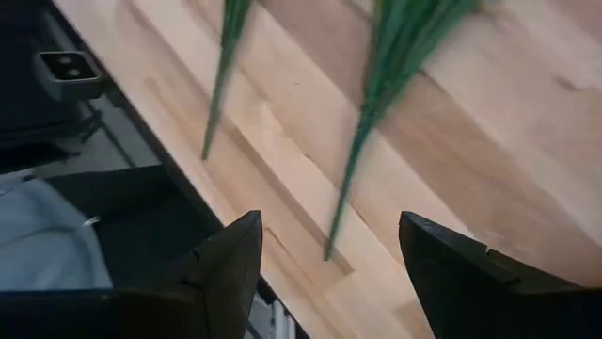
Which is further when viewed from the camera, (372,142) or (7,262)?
(7,262)

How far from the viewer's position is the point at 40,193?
67.2cm

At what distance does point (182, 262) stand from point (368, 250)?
17.4 cm

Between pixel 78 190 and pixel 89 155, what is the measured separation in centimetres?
193.0

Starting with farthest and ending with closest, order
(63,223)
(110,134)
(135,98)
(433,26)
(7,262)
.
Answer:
(110,134)
(63,223)
(7,262)
(135,98)
(433,26)

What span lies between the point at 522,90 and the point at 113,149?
2.41 metres

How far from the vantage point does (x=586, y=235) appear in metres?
0.15

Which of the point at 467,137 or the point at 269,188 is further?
the point at 269,188

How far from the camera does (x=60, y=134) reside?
218.4cm

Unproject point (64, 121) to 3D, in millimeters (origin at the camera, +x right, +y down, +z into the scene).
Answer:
(-1750, -354, 2172)

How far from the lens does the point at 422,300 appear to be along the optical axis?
0.293 feet

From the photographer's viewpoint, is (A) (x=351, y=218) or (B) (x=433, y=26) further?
(A) (x=351, y=218)

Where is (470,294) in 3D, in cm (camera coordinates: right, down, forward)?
(3.6, 2.8, 6.7)

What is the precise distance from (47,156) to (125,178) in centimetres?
218.6

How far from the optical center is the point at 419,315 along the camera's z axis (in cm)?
21.5

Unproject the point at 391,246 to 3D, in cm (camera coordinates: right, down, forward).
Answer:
(5.9, 5.3, 21.1)

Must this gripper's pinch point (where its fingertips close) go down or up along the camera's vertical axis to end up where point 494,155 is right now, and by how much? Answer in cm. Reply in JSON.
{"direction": "up", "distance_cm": 2.6}

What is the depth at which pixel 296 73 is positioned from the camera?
215 millimetres

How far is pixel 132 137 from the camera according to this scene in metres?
1.90

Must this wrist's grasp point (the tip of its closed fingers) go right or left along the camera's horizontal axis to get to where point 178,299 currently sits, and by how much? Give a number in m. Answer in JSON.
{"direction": "left", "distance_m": 0.032}

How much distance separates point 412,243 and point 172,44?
277 millimetres

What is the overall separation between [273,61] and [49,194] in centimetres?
73.7

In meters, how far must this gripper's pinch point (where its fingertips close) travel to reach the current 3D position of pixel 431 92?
0.11

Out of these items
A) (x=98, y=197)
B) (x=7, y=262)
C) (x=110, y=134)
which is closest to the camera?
(x=7, y=262)

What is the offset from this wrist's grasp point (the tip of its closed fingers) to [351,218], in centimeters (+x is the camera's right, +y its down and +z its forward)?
(2.2, 1.7, 11.4)

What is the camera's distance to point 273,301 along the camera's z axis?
0.30 m

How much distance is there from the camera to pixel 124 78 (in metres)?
0.33
